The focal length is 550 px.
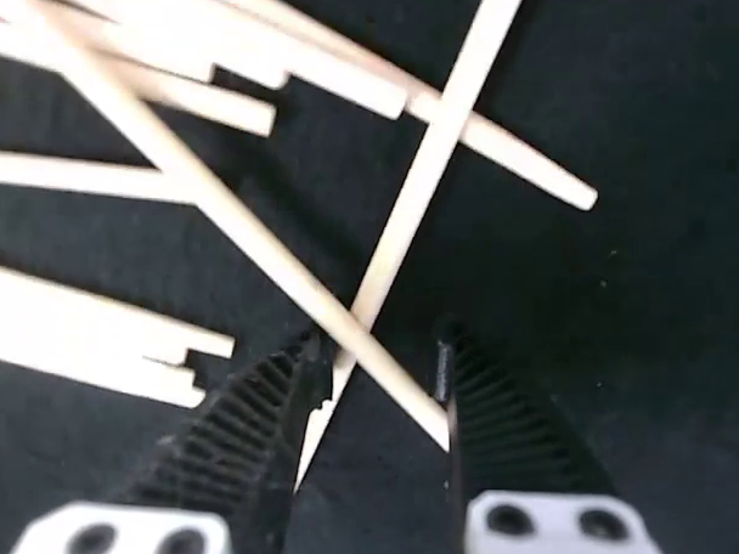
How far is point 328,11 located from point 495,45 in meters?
0.031

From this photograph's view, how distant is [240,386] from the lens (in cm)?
10.7

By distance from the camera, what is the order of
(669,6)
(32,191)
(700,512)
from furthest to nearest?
(700,512) > (32,191) > (669,6)

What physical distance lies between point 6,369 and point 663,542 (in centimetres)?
17.9

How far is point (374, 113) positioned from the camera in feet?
0.355

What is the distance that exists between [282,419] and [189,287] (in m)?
0.043

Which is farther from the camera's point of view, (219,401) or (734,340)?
(734,340)

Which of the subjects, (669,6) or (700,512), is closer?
(669,6)

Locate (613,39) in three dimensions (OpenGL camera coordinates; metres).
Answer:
(0.045, 0.044, -0.101)

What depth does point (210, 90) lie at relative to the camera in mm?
107

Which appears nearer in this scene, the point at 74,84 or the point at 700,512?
the point at 74,84

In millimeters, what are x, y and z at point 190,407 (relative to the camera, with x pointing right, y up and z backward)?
(-45, -33, -140)

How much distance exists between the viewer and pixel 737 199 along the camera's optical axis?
113 mm

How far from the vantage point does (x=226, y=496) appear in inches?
3.38

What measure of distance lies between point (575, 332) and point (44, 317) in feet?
0.402

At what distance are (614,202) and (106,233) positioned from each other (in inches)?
4.28

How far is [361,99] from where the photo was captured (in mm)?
103

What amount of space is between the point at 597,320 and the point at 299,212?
0.233 feet

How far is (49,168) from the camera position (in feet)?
0.378

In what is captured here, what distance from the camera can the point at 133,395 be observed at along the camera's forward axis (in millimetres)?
139

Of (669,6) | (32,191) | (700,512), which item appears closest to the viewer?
(669,6)

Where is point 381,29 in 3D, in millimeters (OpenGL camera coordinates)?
(2, 46, -102)

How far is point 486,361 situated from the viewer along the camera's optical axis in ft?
0.366
